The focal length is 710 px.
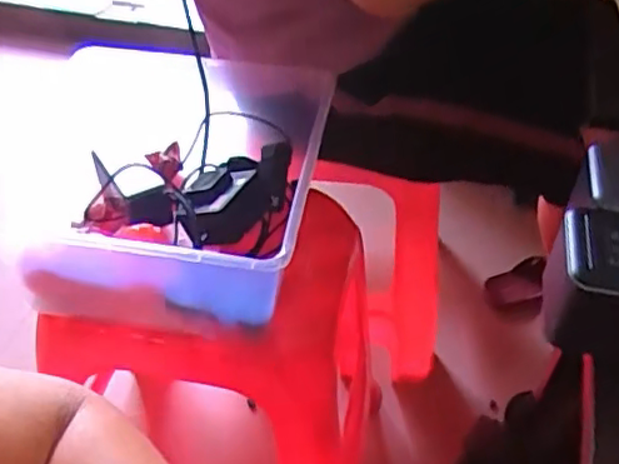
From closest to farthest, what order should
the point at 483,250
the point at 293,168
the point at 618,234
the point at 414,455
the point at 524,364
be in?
1. the point at 618,234
2. the point at 293,168
3. the point at 414,455
4. the point at 524,364
5. the point at 483,250

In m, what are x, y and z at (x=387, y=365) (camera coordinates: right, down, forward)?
(0.128, 0.222, 1.183)

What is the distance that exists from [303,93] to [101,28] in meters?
1.247

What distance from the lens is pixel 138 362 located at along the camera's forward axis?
738 mm

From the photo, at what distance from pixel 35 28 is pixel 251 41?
4.236ft

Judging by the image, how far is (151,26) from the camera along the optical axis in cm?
187.0

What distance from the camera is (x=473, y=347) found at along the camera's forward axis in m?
1.345

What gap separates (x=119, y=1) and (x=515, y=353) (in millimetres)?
1457

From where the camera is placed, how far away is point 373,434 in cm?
116.8

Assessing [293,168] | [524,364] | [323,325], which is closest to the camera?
[323,325]

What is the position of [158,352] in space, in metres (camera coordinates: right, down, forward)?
(-0.154, 0.122, 0.720)

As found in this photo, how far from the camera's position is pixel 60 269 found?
2.058 feet

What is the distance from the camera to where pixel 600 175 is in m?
0.369

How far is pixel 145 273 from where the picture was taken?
60.1 cm

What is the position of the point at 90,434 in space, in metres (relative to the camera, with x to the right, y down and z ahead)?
(-0.095, 0.088, 0.306)

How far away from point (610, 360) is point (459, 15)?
2.103 feet

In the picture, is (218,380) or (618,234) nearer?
(618,234)

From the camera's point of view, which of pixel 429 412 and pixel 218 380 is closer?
pixel 218 380

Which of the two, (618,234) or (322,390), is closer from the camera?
(618,234)

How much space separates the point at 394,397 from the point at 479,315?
0.263 m

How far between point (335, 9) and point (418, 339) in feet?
1.985

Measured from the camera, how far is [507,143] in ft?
2.908

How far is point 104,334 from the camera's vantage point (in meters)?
0.720
